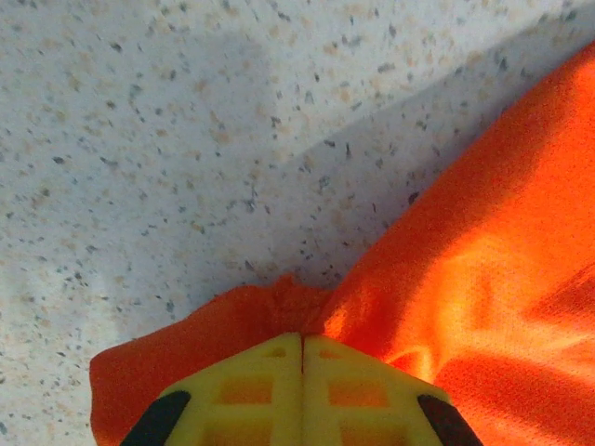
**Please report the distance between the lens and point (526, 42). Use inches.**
Roughly 4.0 inches from the viewpoint.

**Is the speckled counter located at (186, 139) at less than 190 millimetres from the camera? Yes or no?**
Yes

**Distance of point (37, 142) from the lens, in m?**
Approximately 0.128 metres.

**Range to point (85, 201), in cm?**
12.9 centimetres or so.

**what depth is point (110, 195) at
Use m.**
I'd estimate 0.127 metres.

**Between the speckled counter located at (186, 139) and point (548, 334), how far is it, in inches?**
About 5.0 inches.

